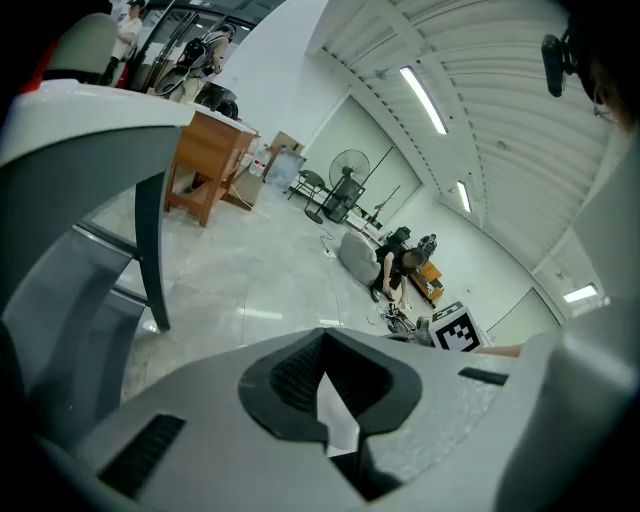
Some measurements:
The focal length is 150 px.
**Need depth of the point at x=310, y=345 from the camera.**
It's about 8.6 cm away.

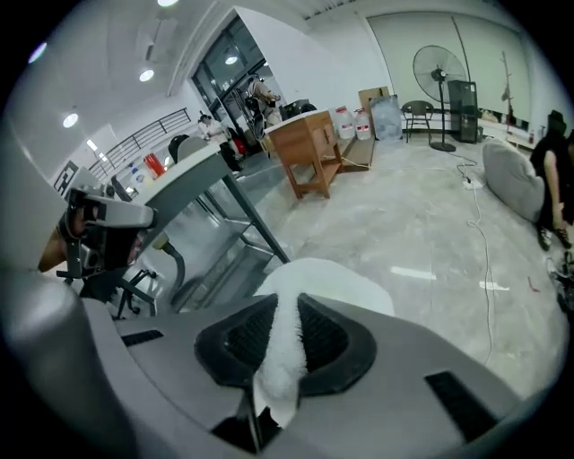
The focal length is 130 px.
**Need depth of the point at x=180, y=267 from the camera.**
It's about 48.4 cm away.

